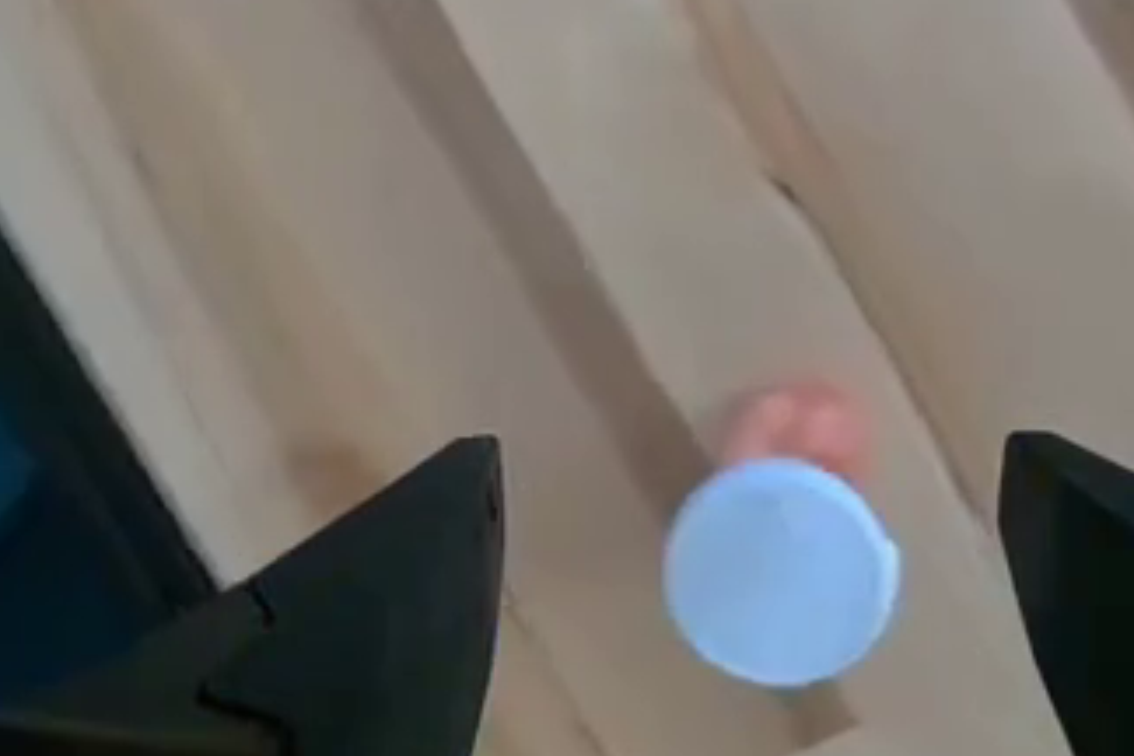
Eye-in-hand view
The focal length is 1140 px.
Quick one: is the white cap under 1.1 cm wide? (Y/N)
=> N
